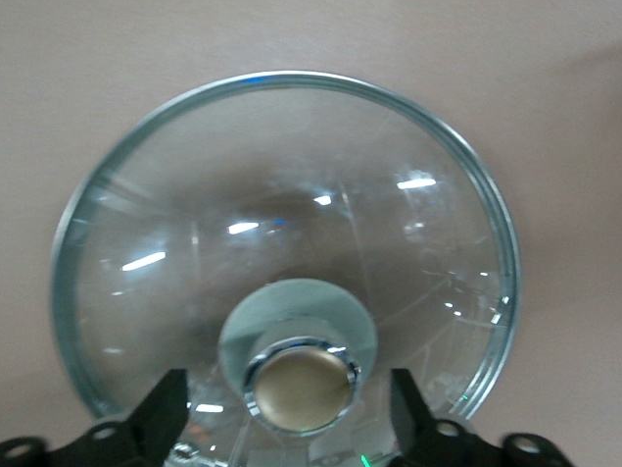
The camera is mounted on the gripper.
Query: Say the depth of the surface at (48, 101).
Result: Looks like 16.7 centimetres.
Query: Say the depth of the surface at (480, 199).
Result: Looks like 19.5 centimetres.
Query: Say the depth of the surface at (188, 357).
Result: Looks like 20.2 centimetres.
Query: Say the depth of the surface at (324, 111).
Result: Looks like 17.8 centimetres.
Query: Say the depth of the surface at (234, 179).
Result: Looks like 18.2 centimetres.
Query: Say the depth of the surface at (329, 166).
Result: Looks like 18.4 centimetres.
